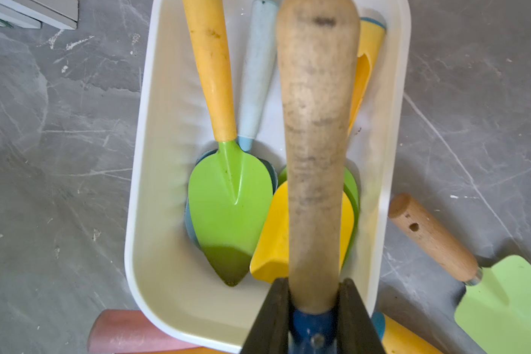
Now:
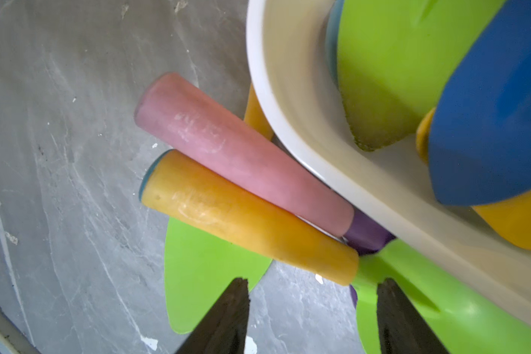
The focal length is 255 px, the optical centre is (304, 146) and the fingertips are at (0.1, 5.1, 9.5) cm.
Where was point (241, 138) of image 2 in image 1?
[152, 331]
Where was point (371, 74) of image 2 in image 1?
[220, 242]
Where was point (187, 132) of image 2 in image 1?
[120, 344]
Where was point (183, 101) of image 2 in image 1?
[112, 329]
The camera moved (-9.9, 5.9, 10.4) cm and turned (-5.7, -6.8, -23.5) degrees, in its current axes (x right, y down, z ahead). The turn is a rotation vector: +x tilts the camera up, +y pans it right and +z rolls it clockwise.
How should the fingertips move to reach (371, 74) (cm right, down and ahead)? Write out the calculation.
In image 1: (220, 242)
Lens distortion: small
Without the rotation = (220, 242) rotated by (5.7, 6.8, 23.5) degrees = (229, 179)
Disparity in x = 229 − 371 = -142 px
Pixels from centre = 229 − 304 = -75 px
Depth = (focal length × move right − pixels from centre × move ahead) / disparity = (255 × (-9.9) − (-75) × 10.4) / (-142) = (-2524.5 − (-780)) / (-142) = -1744.5 / (-142) = 12.3 cm
Right of the camera ≈ 3.2 cm
Down from the camera ≈ -3.3 cm
Offset = (right, down, depth) − fingertips = (3.2, -3.3, 12.3) − (0.1, 5.1, 9.5) = (3.1, -8.4, 2.8) cm
Between the fingers? no
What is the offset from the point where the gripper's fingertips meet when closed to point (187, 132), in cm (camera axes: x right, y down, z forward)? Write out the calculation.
In image 1: (120, 344)
Lens distortion: small, but non-square pixels can throw off triangulation
Depth ≈ 10.6 cm
Right of the camera = (x − centre x) × depth / focal length = (187 − 304) × 10.6 / 255 = -4.9 cm
Down from the camera = (y − centre y) × depth / focal length = (132 − 146) × 10.6 / 255 = -0.6 cm
Offset = (right, down, depth) − fingertips = (-4.9, -0.6, 10.6) − (0.1, 5.1, 9.5) = (-5.0, -5.7, 1.1) cm
Between the fingers? no
